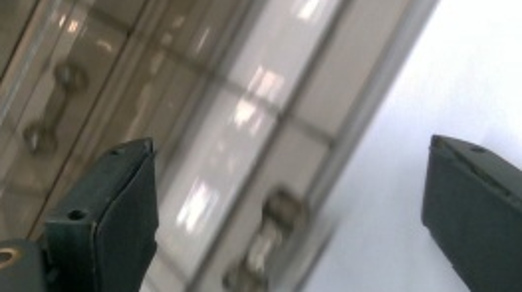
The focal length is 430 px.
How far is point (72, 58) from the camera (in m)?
0.151
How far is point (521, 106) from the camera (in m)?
0.106
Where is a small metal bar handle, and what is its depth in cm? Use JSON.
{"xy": [70, 76], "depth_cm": 15.3}
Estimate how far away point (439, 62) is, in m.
0.122
